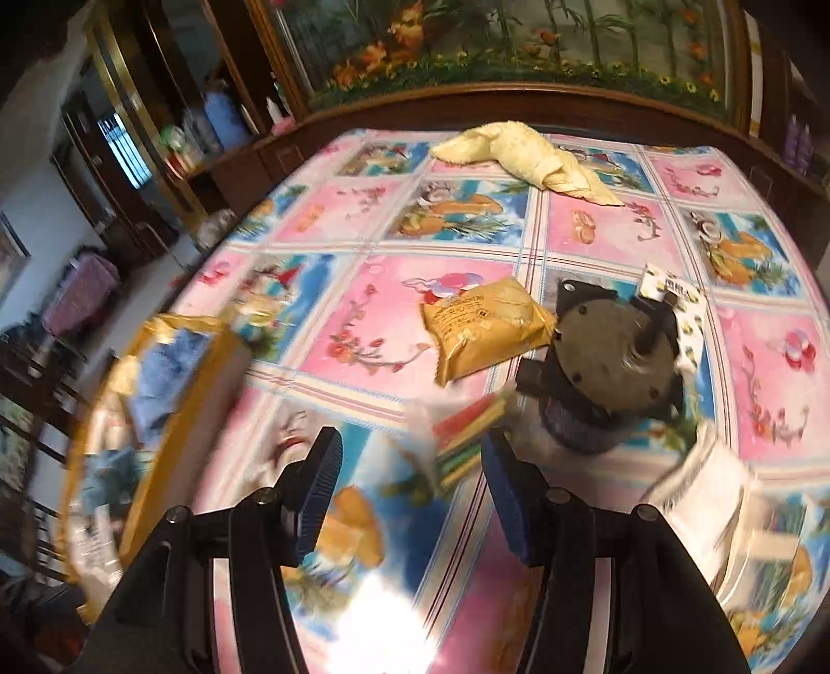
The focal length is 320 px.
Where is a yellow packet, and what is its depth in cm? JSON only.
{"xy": [482, 326], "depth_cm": 15.9}
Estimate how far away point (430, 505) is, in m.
0.145
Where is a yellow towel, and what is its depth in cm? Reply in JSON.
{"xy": [524, 155], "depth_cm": 26.4}
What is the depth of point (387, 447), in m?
0.168
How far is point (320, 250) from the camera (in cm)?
29.7
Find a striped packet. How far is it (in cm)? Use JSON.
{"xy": [457, 441], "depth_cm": 14.6}
